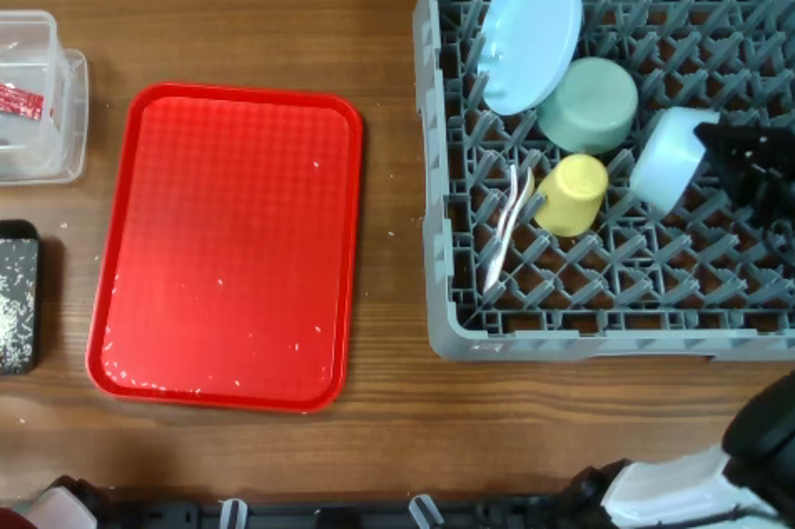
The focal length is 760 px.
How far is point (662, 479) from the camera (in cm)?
61.2
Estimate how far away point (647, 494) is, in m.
0.619
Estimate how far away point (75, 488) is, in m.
0.712
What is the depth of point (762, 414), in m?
0.483
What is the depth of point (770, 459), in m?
0.461
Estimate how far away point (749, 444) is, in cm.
46.8
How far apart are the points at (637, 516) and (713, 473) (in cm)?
14.0
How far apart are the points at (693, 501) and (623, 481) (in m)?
0.113
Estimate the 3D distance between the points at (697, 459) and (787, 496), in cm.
11.5
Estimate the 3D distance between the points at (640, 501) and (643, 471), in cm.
4.0
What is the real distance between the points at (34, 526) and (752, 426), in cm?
46.2
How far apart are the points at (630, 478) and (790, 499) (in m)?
0.207
